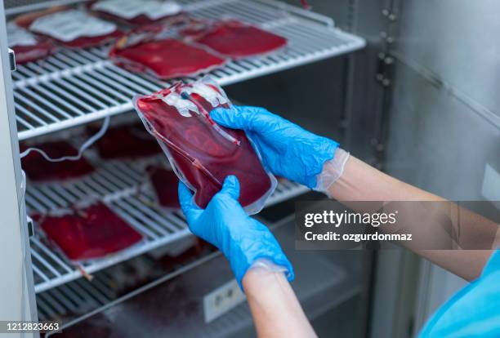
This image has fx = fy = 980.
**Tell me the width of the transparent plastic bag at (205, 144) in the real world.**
0.11 meters

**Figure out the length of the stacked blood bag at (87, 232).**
0.15 meters

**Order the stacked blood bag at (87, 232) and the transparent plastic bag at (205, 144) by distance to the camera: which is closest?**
the transparent plastic bag

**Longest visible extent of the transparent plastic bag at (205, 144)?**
0.19 meters

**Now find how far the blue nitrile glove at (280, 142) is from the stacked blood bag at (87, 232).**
0.38 meters

